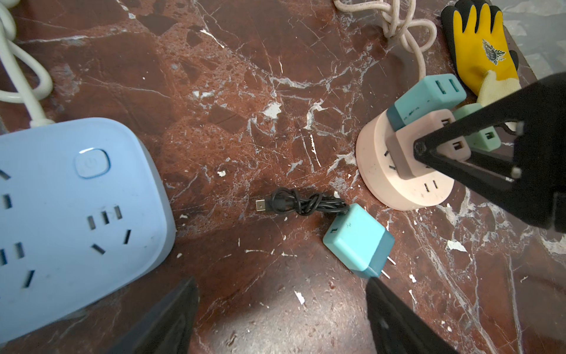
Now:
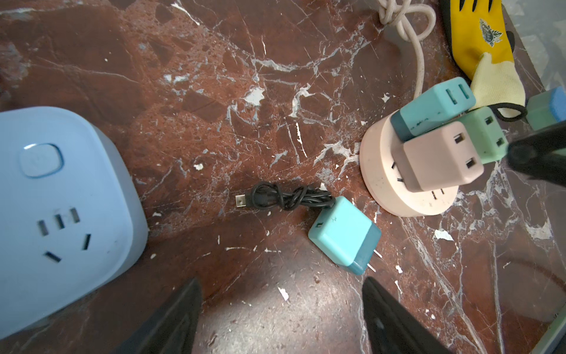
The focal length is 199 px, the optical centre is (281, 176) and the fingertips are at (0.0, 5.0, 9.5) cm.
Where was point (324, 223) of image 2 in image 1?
[339, 229]
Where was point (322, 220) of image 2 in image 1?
[336, 226]
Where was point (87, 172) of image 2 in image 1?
[130, 174]
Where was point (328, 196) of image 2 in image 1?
[342, 203]
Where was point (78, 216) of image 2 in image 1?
[121, 214]
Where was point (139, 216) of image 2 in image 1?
[170, 217]
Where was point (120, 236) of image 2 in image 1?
[156, 233]
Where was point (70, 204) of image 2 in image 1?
[114, 202]
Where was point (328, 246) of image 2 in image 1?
[343, 251]
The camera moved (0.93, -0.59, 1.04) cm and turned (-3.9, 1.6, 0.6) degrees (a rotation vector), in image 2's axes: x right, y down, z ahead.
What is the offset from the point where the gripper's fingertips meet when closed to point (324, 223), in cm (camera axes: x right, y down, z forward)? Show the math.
Same point in image 1: (339, 229)
Lens distortion: small
Without the rotation = (339, 229) rotated by (3.9, -1.6, -0.6) degrees = (333, 214)
Parallax in x = 333 - 324 = 9 px, too small to triangulate
Depth: about 15.3 cm
Right of the camera: about 3.4 cm
Down from the camera: about 3.4 cm
Offset = (right, down, depth) - fingertips = (3.4, 3.4, 15.3) - (0.0, 5.0, 9.5) = (3.4, -1.6, 5.8) cm
Is that point where the fingertips would close? no
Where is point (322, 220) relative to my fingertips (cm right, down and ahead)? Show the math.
Same point in image 1: (336, 226)
Lens distortion: small
Without the rotation = (336, 226) rotated by (3.9, -1.6, -0.6) degrees = (330, 211)
Parallax in y = 211 - 220 = -9 px, too small to triangulate
Depth: about 16.1 cm
Right of the camera: about 3.3 cm
Down from the camera: about 3.3 cm
Offset = (right, down, depth) - fingertips = (3.3, 3.3, 16.1) - (0.0, 5.0, 9.5) = (3.3, -1.7, 6.6) cm
Is that point where the fingertips would close? no
